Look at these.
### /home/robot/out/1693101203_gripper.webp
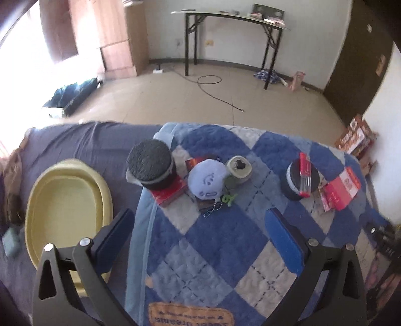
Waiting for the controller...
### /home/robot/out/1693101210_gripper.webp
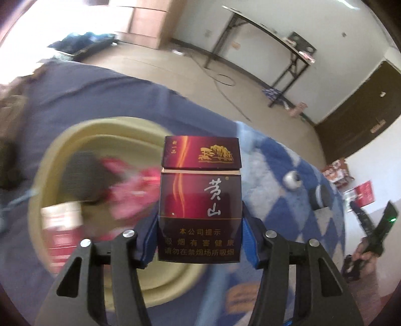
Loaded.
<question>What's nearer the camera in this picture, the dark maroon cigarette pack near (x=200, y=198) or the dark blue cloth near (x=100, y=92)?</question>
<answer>The dark maroon cigarette pack</answer>
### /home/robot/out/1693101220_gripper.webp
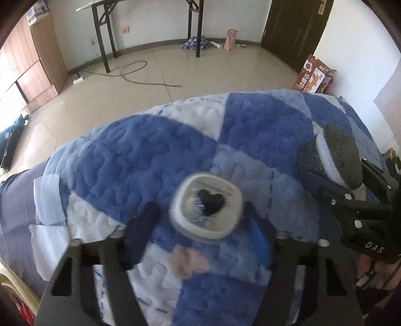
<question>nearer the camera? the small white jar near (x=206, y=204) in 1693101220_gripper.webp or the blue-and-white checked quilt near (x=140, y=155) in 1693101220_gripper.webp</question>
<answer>The small white jar</answer>
